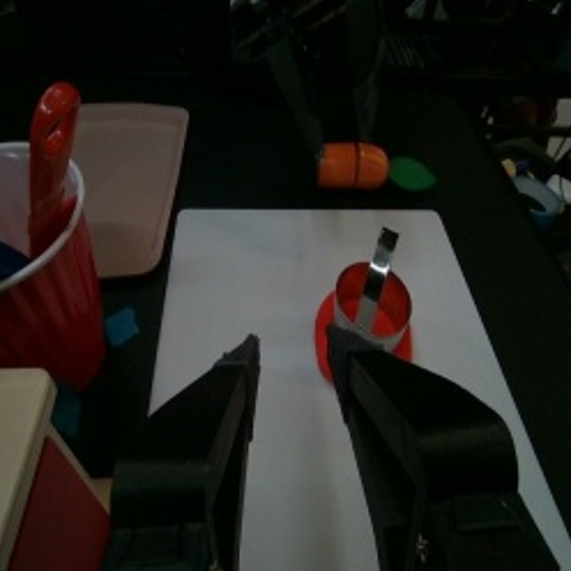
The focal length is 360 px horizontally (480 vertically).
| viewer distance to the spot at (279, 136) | 18 inches |
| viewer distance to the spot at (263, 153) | 17 inches |
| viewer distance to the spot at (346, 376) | 5 inches |
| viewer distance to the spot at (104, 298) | 12 inches |
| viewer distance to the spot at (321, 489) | 9 inches |
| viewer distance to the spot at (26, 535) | 5 inches |
